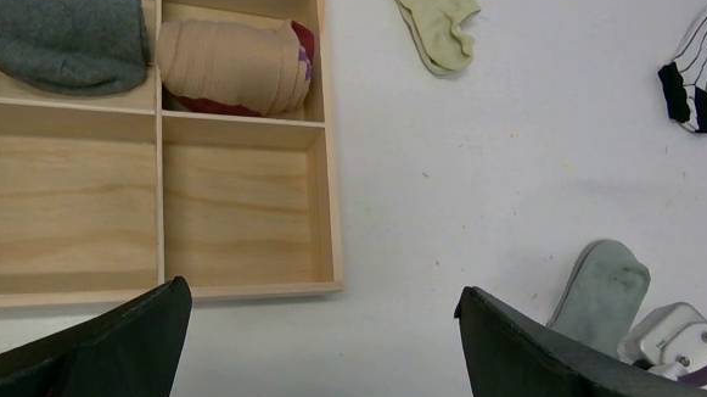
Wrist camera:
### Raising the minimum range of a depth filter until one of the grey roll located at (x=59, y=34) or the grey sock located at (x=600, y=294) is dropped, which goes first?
the grey roll

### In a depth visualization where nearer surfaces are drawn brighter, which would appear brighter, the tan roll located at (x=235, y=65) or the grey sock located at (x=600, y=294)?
the tan roll

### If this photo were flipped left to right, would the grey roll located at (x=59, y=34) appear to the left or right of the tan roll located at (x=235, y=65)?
right

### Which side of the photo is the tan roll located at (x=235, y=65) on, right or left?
left

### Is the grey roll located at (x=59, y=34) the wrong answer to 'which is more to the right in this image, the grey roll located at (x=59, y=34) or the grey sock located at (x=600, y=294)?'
yes

